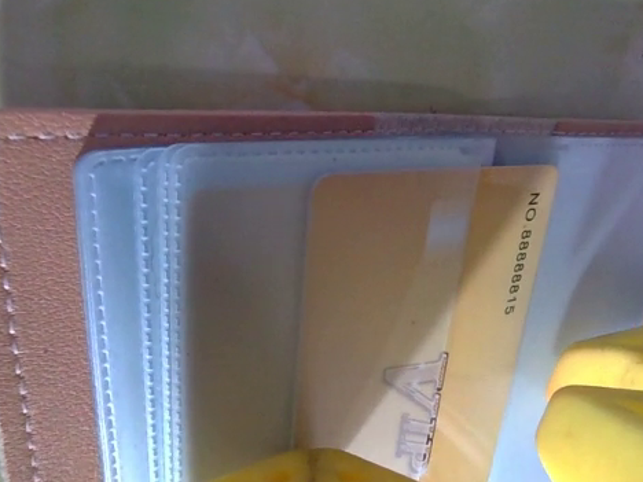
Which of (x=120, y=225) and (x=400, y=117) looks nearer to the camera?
(x=120, y=225)

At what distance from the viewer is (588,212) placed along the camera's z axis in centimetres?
12.1

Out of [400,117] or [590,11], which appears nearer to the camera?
[400,117]

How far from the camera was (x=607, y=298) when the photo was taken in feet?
0.44

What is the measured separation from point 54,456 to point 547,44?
0.12 meters

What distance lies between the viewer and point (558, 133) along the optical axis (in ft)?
0.36

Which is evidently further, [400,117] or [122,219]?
[400,117]

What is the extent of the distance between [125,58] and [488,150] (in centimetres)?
6.3

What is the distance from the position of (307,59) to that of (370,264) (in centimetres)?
3.3

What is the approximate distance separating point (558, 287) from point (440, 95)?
2.09 inches

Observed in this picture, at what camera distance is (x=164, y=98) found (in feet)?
0.24

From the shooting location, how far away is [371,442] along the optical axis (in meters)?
0.10

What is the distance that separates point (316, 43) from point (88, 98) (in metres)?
0.04

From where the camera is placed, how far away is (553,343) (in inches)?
4.99

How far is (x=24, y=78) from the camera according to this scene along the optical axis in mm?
65

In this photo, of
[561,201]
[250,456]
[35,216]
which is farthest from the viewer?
[561,201]

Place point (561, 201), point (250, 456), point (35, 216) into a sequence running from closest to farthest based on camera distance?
1. point (35, 216)
2. point (250, 456)
3. point (561, 201)

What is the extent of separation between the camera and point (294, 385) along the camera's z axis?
3.48 inches

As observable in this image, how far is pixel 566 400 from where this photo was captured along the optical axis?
0.10m

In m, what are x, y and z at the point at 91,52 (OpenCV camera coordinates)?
(-0.029, -0.024, 0.068)

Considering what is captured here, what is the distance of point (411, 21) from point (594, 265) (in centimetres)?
7.3

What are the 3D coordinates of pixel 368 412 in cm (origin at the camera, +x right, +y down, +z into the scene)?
(0.9, 3.2, 9.8)

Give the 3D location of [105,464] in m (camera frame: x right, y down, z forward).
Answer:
(-0.033, 0.035, 0.080)
